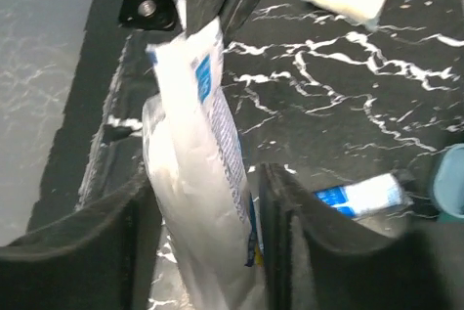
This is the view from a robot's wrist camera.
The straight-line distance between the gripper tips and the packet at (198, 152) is 2.0 in.
